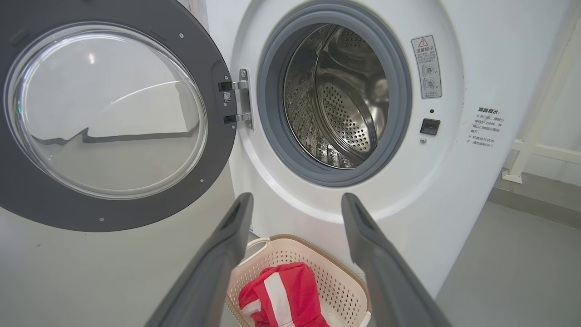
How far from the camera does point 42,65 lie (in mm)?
305

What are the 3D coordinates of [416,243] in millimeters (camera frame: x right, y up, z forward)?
(223, -140, 382)

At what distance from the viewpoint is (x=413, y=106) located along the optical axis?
0.331 metres

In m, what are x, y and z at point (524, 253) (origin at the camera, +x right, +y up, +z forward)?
(0.753, -0.289, 0.666)

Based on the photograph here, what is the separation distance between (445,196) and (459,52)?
0.197 metres

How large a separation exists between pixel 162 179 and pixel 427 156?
505 millimetres

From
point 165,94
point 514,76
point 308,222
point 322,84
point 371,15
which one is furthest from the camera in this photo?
point 322,84

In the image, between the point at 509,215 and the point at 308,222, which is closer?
the point at 308,222

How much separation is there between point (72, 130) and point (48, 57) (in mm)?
112

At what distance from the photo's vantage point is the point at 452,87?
0.288 m

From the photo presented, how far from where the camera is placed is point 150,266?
2.197ft

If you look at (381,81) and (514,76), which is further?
(381,81)

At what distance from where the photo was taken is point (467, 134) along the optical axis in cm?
28.4

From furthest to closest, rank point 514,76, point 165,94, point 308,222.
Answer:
1. point 308,222
2. point 165,94
3. point 514,76

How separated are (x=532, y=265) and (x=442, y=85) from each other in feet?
2.442

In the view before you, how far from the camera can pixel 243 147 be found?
61.4 centimetres

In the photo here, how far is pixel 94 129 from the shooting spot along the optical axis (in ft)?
1.222

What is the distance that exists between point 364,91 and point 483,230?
2.102 ft

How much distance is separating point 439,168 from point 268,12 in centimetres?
40.8

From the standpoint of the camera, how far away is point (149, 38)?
0.380 m

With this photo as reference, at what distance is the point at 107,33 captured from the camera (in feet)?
1.128

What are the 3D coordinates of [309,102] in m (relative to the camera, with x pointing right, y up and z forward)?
(0.072, 0.204, 0.764)

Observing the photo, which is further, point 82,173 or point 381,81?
point 381,81
